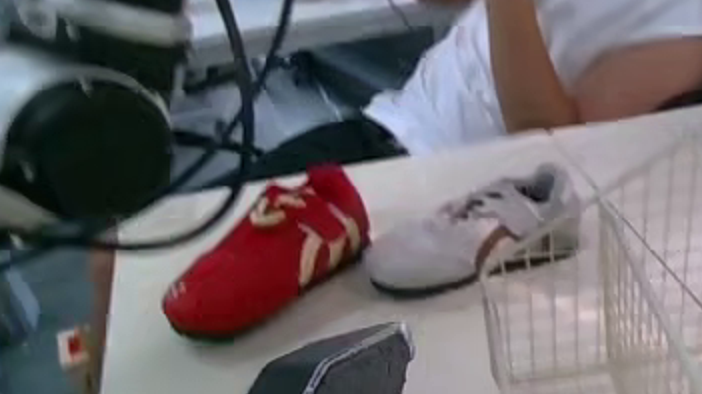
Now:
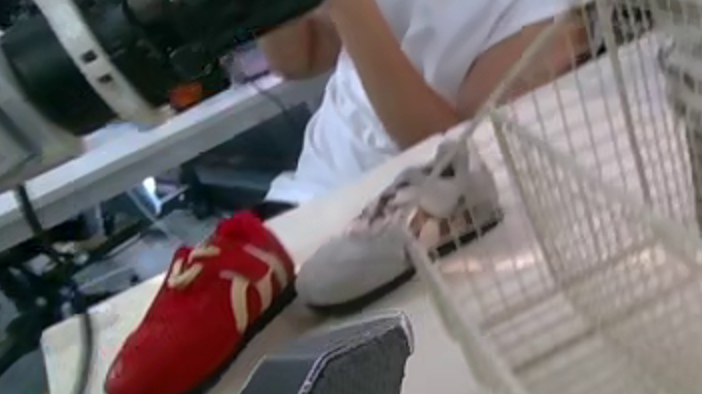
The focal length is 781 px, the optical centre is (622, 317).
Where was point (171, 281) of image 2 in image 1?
[253, 217]
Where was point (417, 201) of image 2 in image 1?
[501, 216]
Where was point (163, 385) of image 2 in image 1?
[216, 317]
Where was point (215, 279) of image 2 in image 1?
[292, 228]
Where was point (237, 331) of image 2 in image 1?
[298, 283]
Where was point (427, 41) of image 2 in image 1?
[563, 17]
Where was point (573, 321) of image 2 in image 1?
out of view
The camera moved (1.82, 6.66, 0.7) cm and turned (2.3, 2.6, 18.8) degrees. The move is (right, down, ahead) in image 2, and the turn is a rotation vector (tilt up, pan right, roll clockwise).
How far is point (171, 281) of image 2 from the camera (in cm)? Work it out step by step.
Same point in image 1: (253, 217)
Lens distortion: small
Corrected for the turn = (253, 217) rotated by (-2.3, -2.6, -18.8) degrees = (202, 379)
Parallax in y = 379 - 281 = 98 px
Pixels from centre = 379 - 317 = 62 px
Depth = (focal length · move down - pixels from centre · move ahead) / parallax = (781 · 6.66 - 62 · 0.7) / 98 = (5201.46 - 43.4) / 98 = 5158.06 / 98 = 52.6 cm
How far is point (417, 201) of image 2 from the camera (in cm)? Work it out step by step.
Same point in image 1: (501, 216)
Lens distortion: small
Corrected for the turn = (501, 216) rotated by (-2.3, -2.6, -18.8) degrees = (444, 297)
Parallax in y = 297 - 201 = 96 px
Pixels from centre = 297 - 317 = -20 px
Depth = (focal length · move down - pixels from centre · move ahead) / parallax = (781 · 6.66 - (-20) · 0.7) / 96 = (5201.46 - (-14)) / 96 = 5215.46 / 96 = 54.3 cm
